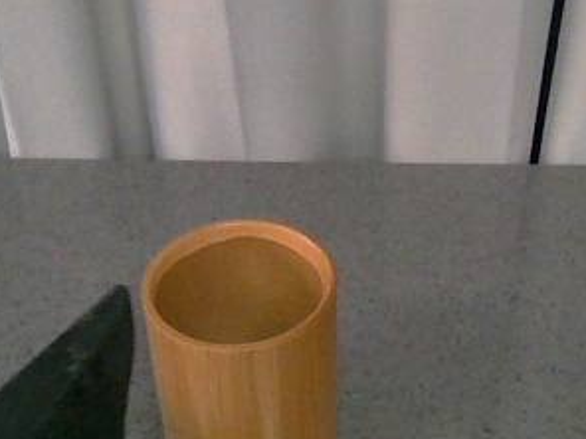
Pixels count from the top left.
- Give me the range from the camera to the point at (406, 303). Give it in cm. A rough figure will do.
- 51 cm
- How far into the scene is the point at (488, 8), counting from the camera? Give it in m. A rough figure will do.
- 0.56 m
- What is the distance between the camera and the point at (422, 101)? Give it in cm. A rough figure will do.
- 62 cm
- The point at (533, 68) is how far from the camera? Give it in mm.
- 600 mm
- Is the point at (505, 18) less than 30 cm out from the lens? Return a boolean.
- false
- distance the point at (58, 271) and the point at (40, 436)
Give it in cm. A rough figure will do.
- 49 cm
